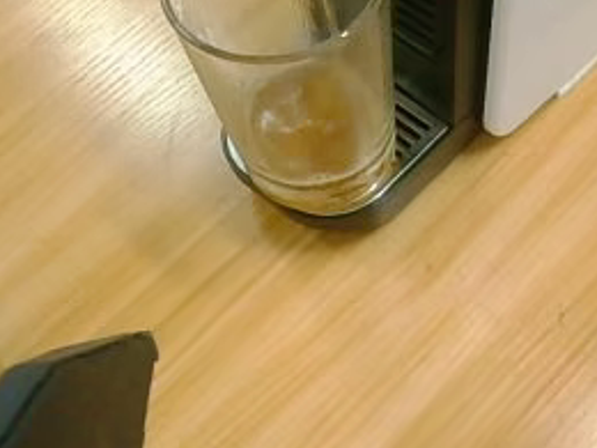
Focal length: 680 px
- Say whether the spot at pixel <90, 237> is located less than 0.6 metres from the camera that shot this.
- yes
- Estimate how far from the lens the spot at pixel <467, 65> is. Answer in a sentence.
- The spot at pixel <467, 65> appears at a camera distance of 0.283 metres.
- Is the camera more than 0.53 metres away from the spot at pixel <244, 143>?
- no
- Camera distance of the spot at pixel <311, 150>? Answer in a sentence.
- The spot at pixel <311, 150> sits 0.269 metres from the camera.
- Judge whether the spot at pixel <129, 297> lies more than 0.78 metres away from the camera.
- no
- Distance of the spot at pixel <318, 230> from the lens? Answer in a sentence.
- By my estimate, the spot at pixel <318, 230> is 0.317 metres from the camera.
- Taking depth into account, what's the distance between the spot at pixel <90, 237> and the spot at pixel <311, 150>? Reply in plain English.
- Straight-line distance, the spot at pixel <90, 237> to the spot at pixel <311, 150>: 0.122 metres.
